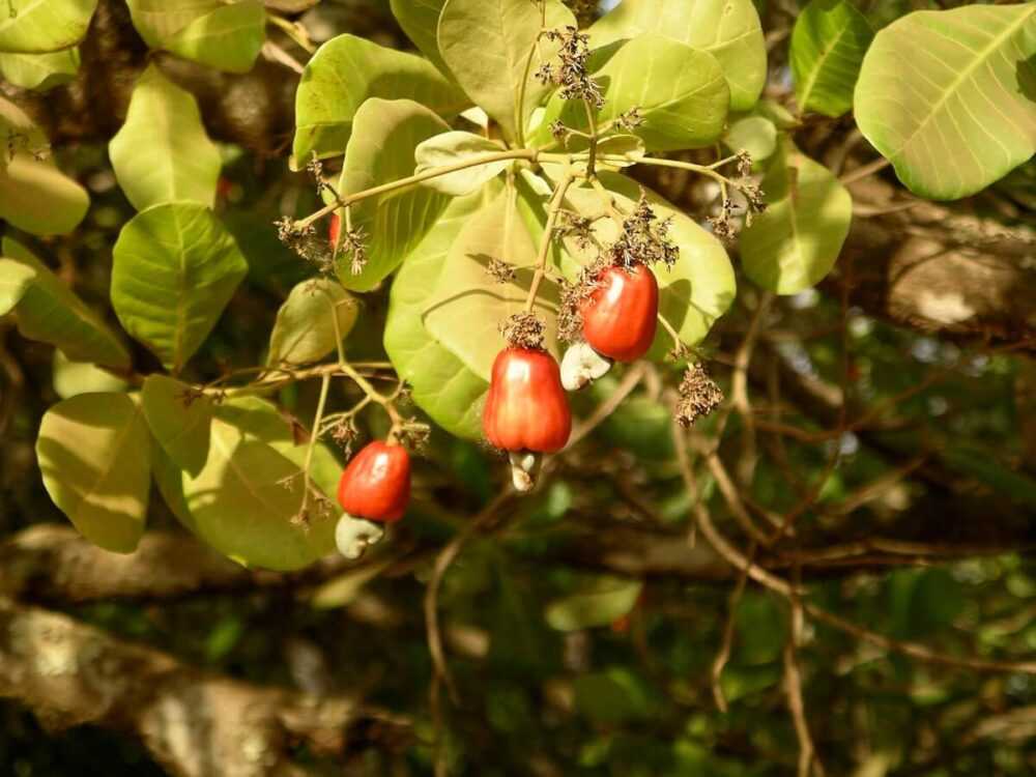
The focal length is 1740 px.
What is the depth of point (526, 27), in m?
1.041
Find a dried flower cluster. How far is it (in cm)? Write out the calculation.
Pixel: (571, 67)
Opposite edges: (556, 30), (598, 109)
Apparent size = √((598 − 556)² + (109 − 30)²) = 89 px
Real size ≈ 5.0 cm
Distance = focal length × real size ÷ apparent size = 1740 × 5.0 ÷ 89 = 97.8 cm
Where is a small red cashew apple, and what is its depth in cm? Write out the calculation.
Pixel: (526, 409)
Opposite edges: (524, 348), (528, 489)
Apparent size = √((528 − 524)² + (489 − 348)²) = 141 px
Real size ≈ 8.0 cm
Distance = focal length × real size ÷ apparent size = 1740 × 8.0 ÷ 141 = 98.7 cm
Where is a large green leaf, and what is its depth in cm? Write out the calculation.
Pixel: (418, 342)
Opposite edges: (442, 427), (451, 203)
Apparent size = √((451 − 442)² + (427 − 203)²) = 224 px
Real size ≈ 14.0 cm
Distance = focal length × real size ÷ apparent size = 1740 × 14.0 ÷ 224 = 108.8 cm
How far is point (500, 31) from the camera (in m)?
1.040
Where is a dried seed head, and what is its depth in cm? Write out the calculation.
Pixel: (696, 395)
Opposite edges: (688, 426), (703, 365)
Apparent size = √((703 − 688)² + (426 − 365)²) = 63 px
Real size ≈ 3.7 cm
Distance = focal length × real size ÷ apparent size = 1740 × 3.7 ÷ 63 = 102.2 cm
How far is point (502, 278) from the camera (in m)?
1.034
